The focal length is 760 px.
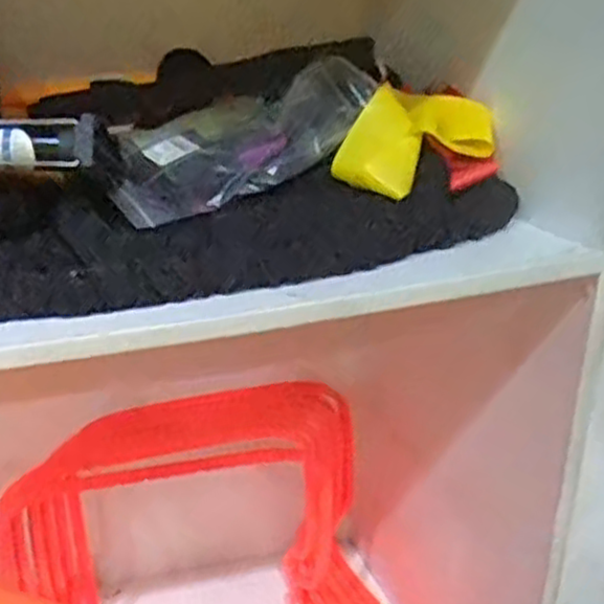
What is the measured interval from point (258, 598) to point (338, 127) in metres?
0.945

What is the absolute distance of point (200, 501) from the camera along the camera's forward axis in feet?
4.337

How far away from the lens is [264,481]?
1321 mm

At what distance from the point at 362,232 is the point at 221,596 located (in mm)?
866

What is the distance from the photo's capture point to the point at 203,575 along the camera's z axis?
1.364m

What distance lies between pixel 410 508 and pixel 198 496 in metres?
0.399

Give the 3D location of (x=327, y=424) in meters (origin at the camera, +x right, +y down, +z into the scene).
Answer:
(0.038, 0.193, 1.184)

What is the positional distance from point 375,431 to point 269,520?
0.258m

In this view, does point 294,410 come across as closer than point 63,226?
No

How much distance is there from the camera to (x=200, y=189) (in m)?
0.744

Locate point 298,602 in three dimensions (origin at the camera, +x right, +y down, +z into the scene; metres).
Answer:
(-0.004, 0.513, 1.242)

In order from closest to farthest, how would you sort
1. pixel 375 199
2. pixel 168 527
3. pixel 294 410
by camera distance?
pixel 375 199 → pixel 294 410 → pixel 168 527

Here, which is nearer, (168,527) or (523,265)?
(523,265)

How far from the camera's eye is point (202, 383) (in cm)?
128.6

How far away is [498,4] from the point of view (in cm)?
82.1

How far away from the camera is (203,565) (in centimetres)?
135.6

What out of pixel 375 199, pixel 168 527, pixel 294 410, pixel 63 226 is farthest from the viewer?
pixel 168 527

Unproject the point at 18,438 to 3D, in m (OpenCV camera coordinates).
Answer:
(-0.460, 0.218, 1.173)

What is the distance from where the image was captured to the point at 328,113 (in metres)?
0.807

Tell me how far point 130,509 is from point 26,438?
0.777 feet

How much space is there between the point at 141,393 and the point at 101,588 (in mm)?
378

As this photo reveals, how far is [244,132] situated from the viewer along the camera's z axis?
83.8cm
